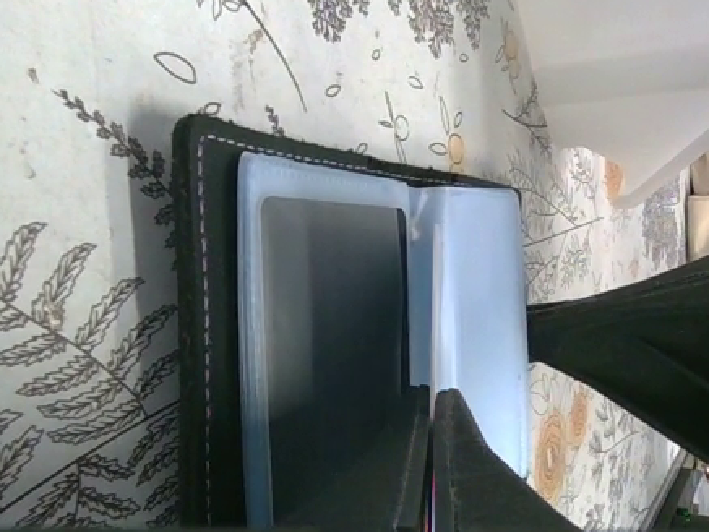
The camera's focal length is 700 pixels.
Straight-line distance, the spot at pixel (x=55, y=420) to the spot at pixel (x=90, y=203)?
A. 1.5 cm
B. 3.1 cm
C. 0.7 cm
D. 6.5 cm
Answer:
B. 3.1 cm
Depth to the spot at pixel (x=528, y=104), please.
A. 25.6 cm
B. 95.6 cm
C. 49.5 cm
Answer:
A. 25.6 cm
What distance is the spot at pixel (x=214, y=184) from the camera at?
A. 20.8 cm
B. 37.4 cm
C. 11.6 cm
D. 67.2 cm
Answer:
C. 11.6 cm
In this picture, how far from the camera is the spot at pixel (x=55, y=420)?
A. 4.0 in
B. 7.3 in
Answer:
A. 4.0 in
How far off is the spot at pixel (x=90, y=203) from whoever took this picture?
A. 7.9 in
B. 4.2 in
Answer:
B. 4.2 in
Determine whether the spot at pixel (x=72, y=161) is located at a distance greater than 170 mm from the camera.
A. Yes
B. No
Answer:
B. No
